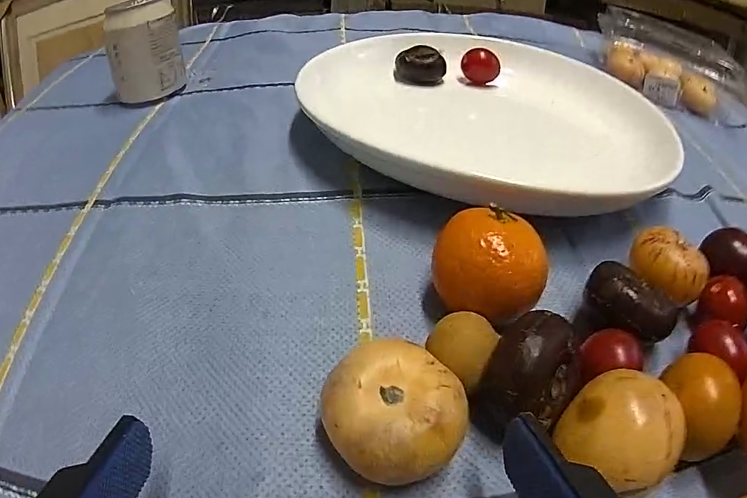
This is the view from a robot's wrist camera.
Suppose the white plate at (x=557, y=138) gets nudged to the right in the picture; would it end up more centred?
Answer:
no
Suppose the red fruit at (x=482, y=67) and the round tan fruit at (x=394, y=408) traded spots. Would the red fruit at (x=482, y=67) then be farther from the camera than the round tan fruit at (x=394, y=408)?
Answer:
no
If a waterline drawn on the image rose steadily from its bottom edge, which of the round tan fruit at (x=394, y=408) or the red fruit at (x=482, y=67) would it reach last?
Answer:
the red fruit
